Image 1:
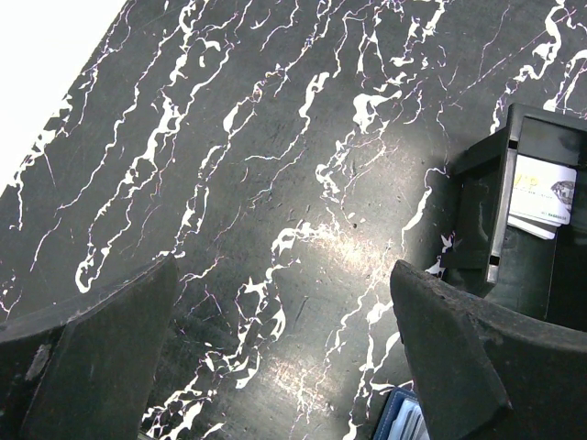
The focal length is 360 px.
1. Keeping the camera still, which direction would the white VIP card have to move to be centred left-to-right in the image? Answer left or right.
left
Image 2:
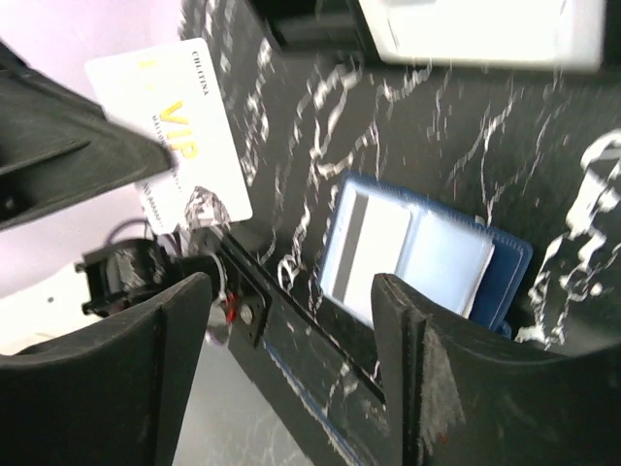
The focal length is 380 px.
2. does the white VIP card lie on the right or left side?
left
